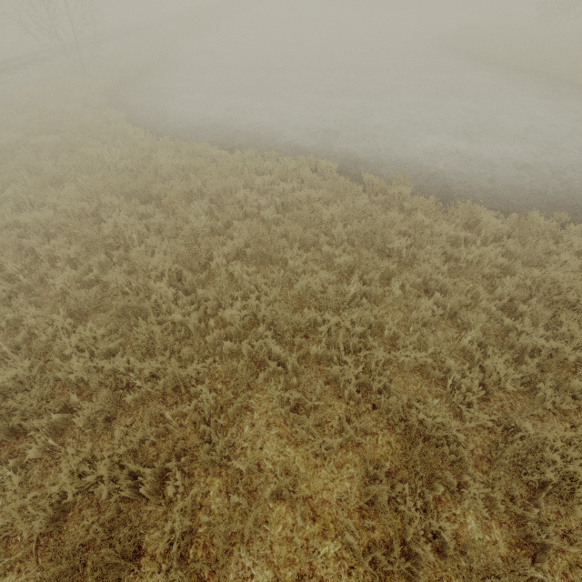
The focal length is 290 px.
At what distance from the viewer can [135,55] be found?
19562 mm

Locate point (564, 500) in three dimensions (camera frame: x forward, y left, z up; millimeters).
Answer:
(3152, -2960, -2271)

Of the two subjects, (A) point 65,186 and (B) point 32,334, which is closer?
(B) point 32,334

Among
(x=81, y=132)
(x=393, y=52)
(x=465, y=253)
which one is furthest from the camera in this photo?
(x=393, y=52)

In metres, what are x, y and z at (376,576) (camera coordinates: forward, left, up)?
(2.72, -0.80, -2.66)

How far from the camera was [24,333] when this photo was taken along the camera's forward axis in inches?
181

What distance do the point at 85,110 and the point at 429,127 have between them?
1334 cm

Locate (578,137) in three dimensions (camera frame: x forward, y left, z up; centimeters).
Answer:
(1020, -1008, 537)

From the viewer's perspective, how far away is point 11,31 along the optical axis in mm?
28156

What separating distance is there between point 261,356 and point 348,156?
7794mm

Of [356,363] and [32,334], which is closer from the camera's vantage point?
[356,363]

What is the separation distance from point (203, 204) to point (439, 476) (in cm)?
650

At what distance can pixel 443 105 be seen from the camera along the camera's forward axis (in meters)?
13.0

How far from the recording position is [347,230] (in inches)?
240

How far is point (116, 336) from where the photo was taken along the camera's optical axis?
4523 mm

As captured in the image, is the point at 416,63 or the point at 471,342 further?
the point at 416,63

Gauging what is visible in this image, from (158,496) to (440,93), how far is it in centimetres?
1849

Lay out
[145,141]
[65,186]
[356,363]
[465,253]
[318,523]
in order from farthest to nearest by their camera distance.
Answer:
1. [145,141]
2. [65,186]
3. [465,253]
4. [356,363]
5. [318,523]

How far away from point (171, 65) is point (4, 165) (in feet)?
50.8

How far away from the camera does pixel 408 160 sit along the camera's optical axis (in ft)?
30.0

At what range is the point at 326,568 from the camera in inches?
113

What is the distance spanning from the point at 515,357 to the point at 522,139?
9.90m

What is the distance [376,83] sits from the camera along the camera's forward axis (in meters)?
15.7
